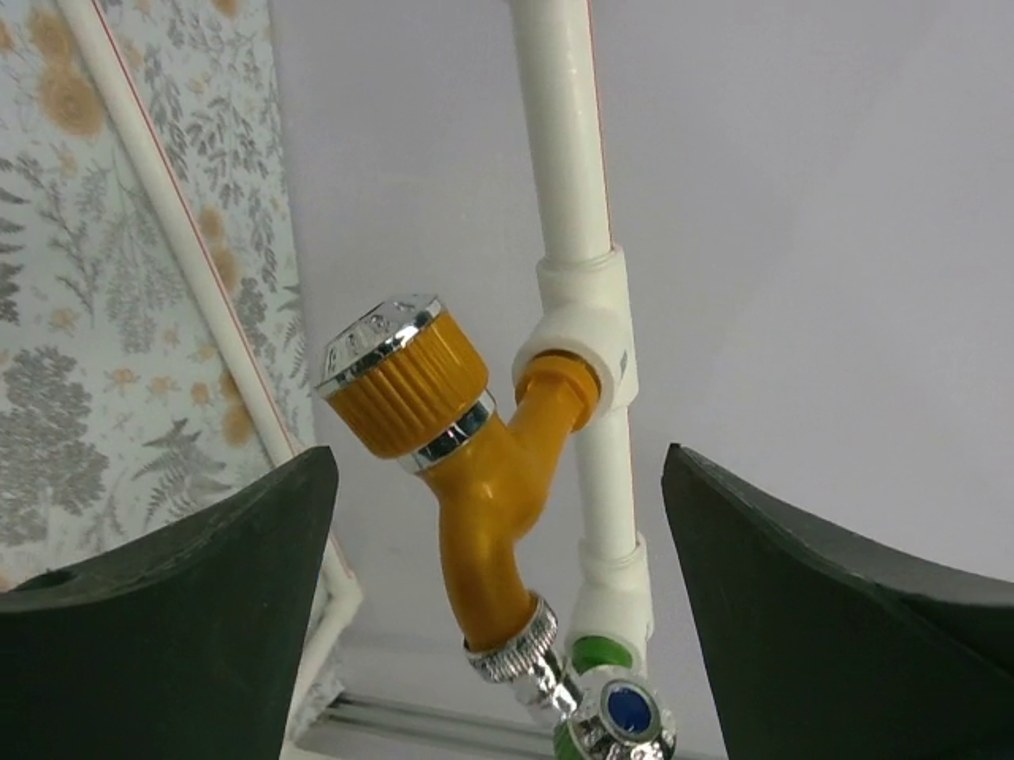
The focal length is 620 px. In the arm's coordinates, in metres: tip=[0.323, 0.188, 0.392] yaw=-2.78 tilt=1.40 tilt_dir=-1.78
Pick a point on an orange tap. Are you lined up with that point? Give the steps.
Orange tap: at (406, 383)
Going straight down, the gripper lands at: (439, 455)
Offset right in the image ≈ -0.007 m
Offset up in the image ≈ 0.018 m
Image right, in the arm's axes = (cos(yaw), sin(yaw)) = (cos(-2.78), sin(-2.78)) = (-0.935, -0.354)
Image up, in the arm's axes = (-sin(yaw), cos(yaw)) = (0.354, -0.935)
Move = offset right × image right + offset up × image up = -0.007 × (-0.935, -0.354) + 0.018 × (0.354, -0.935) = (0.013, -0.014) m
Goal = tip + move = (0.323, 0.188) + (0.013, -0.014) = (0.336, 0.174) m
Distance to move = √(0.013² + (-0.014)²) = 0.019 m
Lined up (within 0.02 m)? 0.019 < 0.02, so yes
